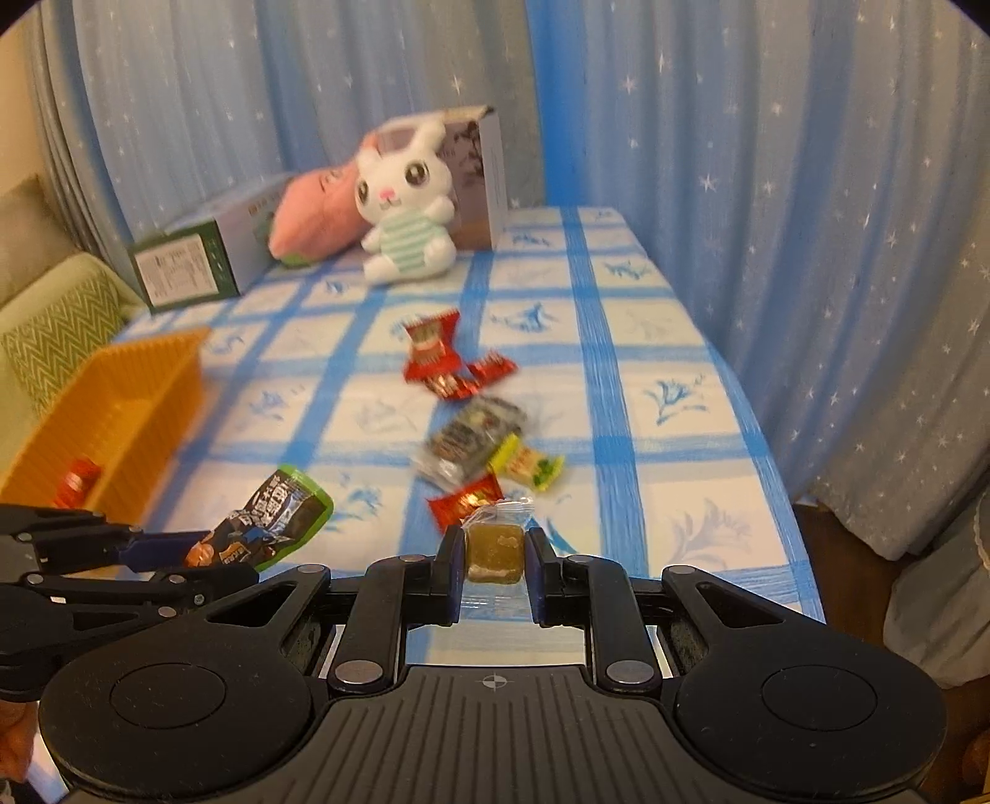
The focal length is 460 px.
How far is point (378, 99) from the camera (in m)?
0.684
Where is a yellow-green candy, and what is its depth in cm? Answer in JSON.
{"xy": [526, 464], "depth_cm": 30.2}
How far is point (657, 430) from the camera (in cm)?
32.8
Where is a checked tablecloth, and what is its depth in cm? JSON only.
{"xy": [655, 446], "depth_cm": 31.7}
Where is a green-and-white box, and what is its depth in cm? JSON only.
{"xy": [191, 260], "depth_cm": 53.5}
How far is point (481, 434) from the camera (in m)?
0.315
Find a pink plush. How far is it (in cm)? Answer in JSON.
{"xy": [309, 213], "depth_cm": 55.3}
